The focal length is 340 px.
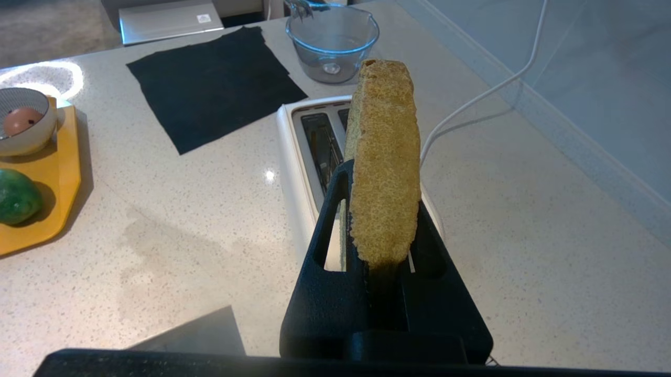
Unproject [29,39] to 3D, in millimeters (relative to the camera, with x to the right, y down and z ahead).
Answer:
(-1824, -891, 1987)

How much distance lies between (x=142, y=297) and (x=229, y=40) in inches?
21.57

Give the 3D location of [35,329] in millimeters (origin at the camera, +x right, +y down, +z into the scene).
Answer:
(-338, 156, 375)

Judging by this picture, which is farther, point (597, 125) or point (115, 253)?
point (597, 125)

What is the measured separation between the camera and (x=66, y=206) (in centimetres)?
44.1

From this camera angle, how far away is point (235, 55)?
687mm

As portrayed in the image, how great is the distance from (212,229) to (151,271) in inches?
3.48

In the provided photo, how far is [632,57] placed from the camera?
0.477m

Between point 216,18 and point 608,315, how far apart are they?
2013 millimetres

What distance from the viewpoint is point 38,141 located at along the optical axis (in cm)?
48.1

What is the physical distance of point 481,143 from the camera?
587mm

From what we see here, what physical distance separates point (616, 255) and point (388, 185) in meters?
0.557

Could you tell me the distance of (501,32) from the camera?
630 millimetres

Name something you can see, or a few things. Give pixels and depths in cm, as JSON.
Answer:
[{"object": "bread", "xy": [385, 173], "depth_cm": 8.8}]

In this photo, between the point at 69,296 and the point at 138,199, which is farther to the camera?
the point at 138,199

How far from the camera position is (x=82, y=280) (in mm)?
409

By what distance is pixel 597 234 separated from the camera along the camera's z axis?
0.496 meters

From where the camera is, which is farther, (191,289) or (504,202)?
(504,202)
